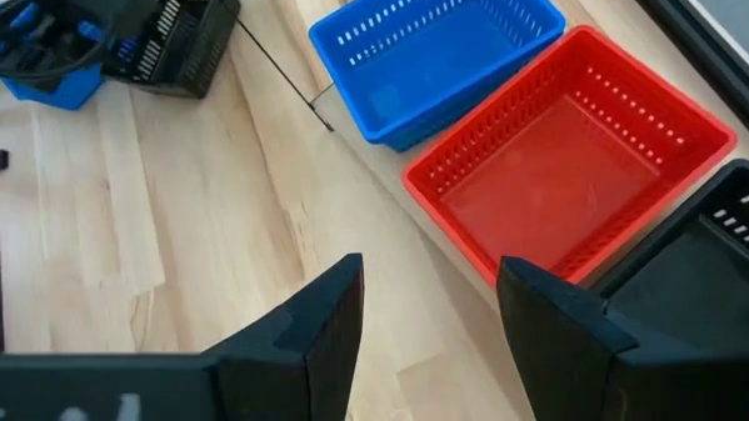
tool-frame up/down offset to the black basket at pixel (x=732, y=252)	Down by 6.6 cm
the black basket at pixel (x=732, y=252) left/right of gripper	Right
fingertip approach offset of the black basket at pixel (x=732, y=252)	13.2 cm
